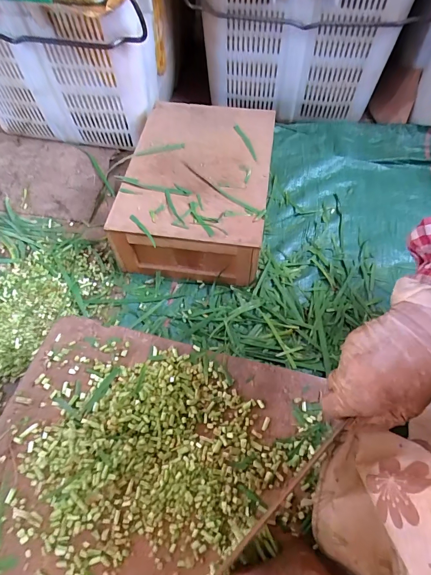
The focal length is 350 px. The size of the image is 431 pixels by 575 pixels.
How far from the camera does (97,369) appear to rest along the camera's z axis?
0.45 metres

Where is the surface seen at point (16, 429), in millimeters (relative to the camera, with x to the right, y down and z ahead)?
(-233, 167, 409)

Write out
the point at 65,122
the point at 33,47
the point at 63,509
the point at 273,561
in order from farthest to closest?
the point at 65,122 > the point at 33,47 > the point at 63,509 > the point at 273,561

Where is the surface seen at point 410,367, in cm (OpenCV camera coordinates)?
(14.2, 5.8, 25.5)

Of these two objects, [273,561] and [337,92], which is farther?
[337,92]

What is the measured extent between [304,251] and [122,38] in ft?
1.84

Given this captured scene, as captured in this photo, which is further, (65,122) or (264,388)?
(65,122)

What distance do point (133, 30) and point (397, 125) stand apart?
26.17 inches

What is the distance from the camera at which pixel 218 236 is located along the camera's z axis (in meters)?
0.58

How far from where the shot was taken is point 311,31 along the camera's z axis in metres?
0.77

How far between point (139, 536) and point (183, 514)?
0.05m

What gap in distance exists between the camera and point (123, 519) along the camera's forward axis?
360 millimetres

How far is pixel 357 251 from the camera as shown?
72.7 centimetres

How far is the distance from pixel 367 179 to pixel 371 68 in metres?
0.25

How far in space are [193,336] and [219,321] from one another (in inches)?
2.15

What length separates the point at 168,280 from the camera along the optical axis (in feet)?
2.28

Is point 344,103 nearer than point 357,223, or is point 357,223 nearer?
point 357,223

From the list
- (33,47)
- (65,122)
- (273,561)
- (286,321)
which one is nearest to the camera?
(273,561)

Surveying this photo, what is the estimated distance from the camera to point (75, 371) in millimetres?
447

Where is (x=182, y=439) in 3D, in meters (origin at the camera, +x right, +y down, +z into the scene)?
(-0.038, 0.173, 0.398)

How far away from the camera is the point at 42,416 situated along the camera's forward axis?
1.367 ft

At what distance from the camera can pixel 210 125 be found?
753 millimetres

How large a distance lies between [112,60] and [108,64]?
13mm
